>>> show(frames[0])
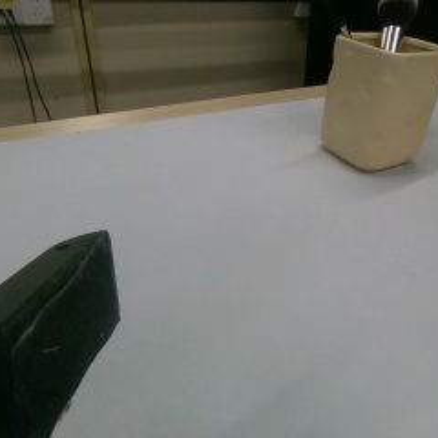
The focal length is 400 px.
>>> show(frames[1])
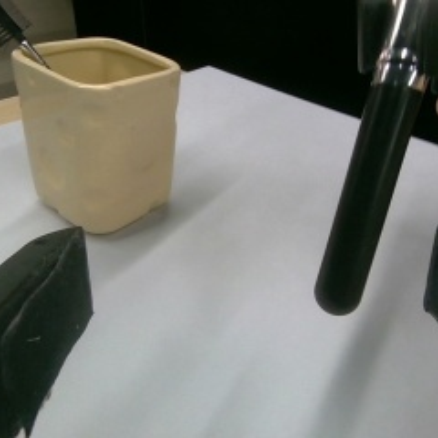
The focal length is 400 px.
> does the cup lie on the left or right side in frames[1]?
left
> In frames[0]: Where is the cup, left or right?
right
